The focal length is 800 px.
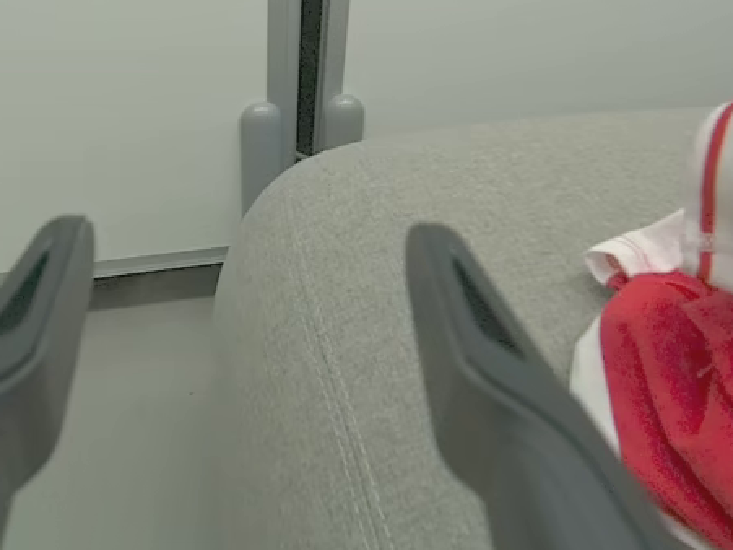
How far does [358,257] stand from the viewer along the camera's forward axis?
36.8 cm

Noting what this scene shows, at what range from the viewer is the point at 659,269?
0.322 metres

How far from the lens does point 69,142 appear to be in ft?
2.227

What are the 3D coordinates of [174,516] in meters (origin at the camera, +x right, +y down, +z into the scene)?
(-0.158, 0.196, 0.646)

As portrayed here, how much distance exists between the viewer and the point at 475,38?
74.1 cm

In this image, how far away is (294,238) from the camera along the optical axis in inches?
15.74

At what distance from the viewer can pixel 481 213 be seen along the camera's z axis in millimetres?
381

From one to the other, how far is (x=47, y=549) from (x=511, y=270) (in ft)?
1.514

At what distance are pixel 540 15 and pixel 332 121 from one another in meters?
0.215

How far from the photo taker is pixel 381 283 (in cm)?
35.0

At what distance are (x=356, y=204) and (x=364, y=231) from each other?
0.026m

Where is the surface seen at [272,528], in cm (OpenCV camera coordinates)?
(-3.8, 9.9, 31.7)

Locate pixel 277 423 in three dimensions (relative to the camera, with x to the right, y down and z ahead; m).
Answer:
(-0.039, 0.062, 0.335)

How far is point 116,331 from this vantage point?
2.636 ft

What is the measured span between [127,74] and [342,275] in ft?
1.297

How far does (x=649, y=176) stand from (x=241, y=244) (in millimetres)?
218

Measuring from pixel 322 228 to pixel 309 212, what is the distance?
0.061ft

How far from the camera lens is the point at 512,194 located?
395 millimetres
